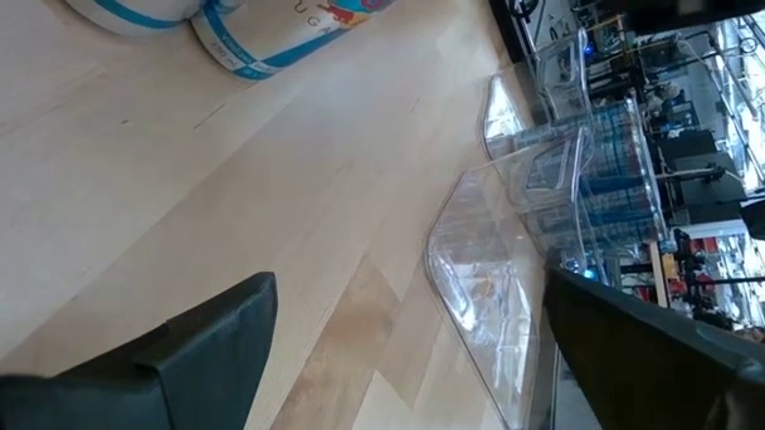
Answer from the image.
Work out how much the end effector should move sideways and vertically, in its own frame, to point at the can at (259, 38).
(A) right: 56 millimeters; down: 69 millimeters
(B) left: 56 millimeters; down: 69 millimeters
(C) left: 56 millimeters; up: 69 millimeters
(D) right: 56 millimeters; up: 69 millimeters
(C)
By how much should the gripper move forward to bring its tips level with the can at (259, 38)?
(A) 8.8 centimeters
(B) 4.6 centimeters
(A)
